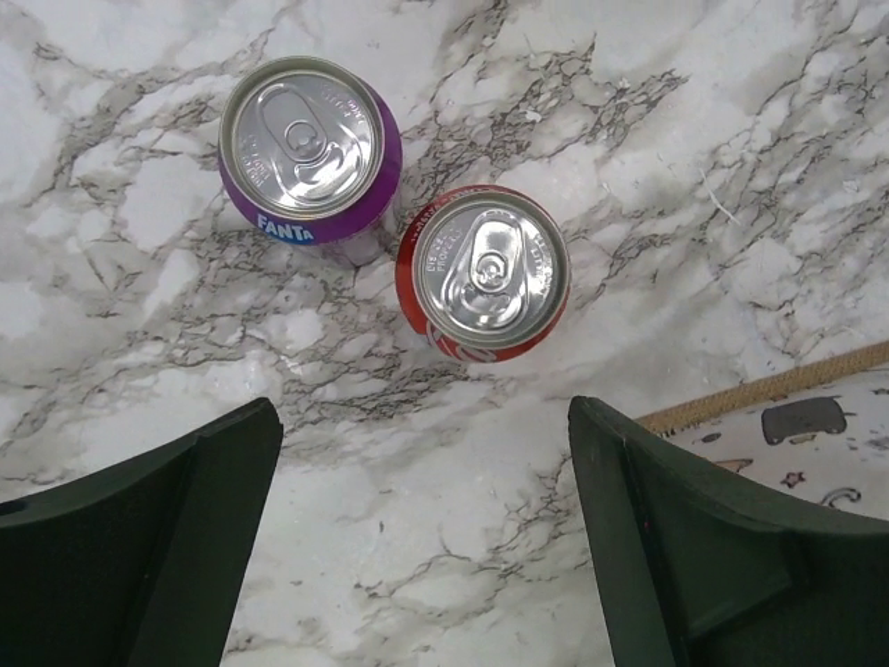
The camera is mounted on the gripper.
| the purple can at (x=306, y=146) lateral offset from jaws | 0.039 meters left |
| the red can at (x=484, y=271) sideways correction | 0.019 meters right |
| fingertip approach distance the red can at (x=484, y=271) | 0.055 meters |
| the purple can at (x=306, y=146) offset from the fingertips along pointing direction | 0.083 meters |
